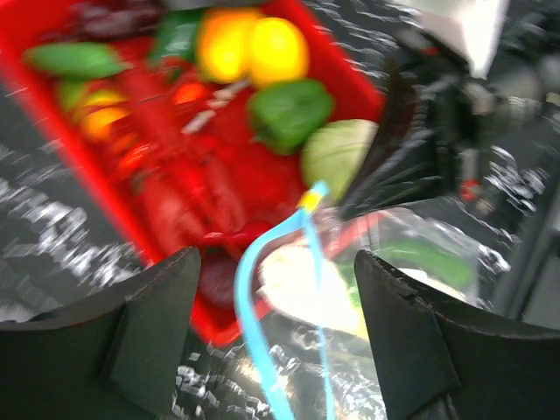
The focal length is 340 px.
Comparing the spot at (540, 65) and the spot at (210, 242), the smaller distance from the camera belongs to the spot at (540, 65).
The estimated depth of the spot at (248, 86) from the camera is 17 inches.
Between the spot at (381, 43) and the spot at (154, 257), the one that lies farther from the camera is the spot at (381, 43).
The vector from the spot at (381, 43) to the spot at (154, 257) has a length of 15 inches.
